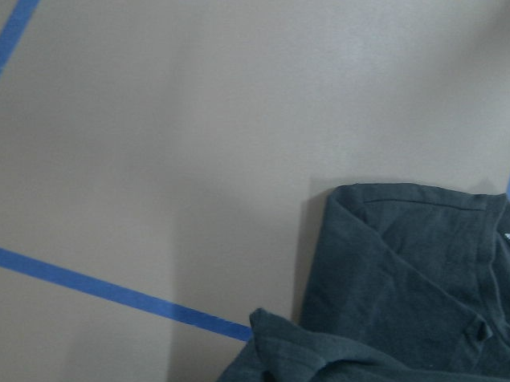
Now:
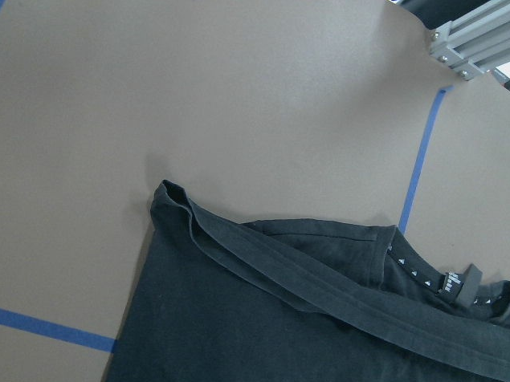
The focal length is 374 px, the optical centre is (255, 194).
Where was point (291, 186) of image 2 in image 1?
[392, 146]
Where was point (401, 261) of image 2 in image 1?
[508, 235]
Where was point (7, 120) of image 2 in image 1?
[86, 60]
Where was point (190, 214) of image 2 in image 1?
moved
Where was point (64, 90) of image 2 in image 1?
[147, 27]
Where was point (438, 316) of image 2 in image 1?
out of view
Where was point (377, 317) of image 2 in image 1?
[483, 297]
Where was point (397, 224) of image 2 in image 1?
[503, 193]
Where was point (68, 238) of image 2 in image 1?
[153, 197]
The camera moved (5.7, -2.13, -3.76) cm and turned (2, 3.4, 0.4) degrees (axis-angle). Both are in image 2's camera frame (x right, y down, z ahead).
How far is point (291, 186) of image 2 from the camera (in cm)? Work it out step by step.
Same point in image 1: (392, 146)
Lens distortion: small
Corrected for the turn = (392, 146) rotated by (-2, -3.4, -0.4) degrees = (367, 159)
Disparity in x = 367 − 291 = 76 px
Pixels from centre = 367 − 255 = 112 px
Depth = (focal length × move right − pixels from centre × move ahead) / disparity = (374 × 5.7 − 112 × (-3.76)) / 76 = (2131.8 − (-421.12)) / 76 = 2552.92 / 76 = 33.6 cm
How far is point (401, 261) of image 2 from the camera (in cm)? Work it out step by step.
Same point in image 1: (508, 235)
Lens distortion: small
Corrected for the turn = (508, 235) rotated by (-2, -3.4, -0.4) degrees = (478, 245)
Disparity in x = 478 − 401 = 77 px
Pixels from centre = 478 − 255 = 223 px
Depth = (focal length × move right − pixels from centre × move ahead) / disparity = (374 × 5.7 − 223 × (-3.76)) / 77 = (2131.8 − (-838.48)) / 77 = 2970.28 / 77 = 38.6 cm
